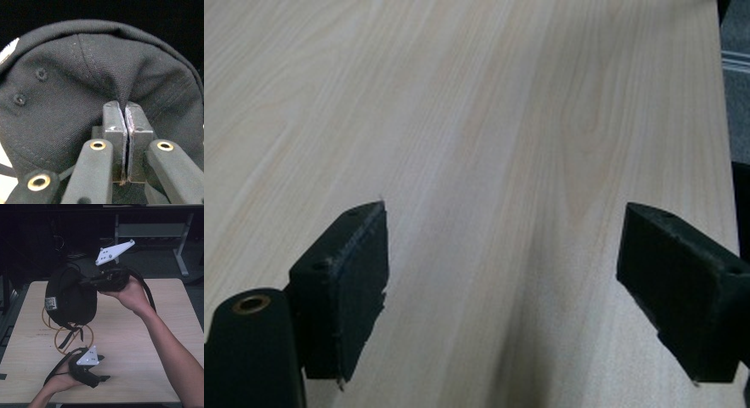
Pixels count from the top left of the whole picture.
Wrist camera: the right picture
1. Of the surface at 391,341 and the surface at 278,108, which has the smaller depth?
The surface at 391,341.
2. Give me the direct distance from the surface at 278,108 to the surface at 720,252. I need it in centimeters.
22.1 centimetres.
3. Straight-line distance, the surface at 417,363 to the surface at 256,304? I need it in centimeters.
8.7 centimetres.
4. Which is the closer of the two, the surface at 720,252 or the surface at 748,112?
The surface at 720,252.
